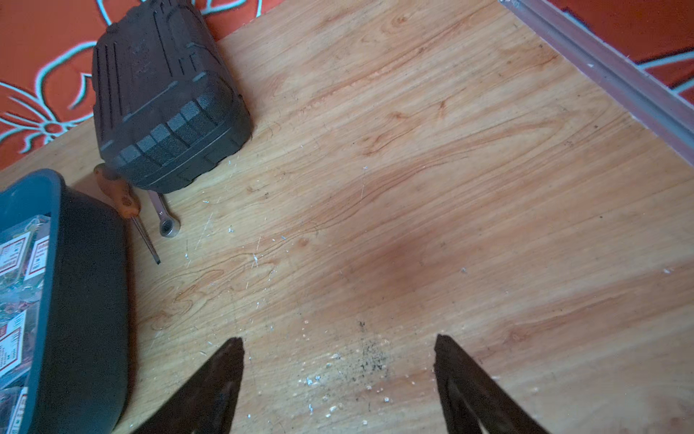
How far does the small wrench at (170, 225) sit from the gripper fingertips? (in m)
0.245 m
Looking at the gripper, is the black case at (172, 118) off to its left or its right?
left
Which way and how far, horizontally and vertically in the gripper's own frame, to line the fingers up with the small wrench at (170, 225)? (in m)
0.182 m left, 0.039 m down
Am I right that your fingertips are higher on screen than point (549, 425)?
yes
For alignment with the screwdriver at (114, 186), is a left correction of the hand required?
yes
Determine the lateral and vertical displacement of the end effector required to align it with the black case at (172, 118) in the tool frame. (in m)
0.150 m left, 0.061 m up
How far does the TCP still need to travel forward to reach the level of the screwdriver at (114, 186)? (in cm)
19.7 cm
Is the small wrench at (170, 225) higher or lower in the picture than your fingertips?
higher
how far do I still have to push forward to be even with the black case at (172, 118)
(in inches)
6.4 in
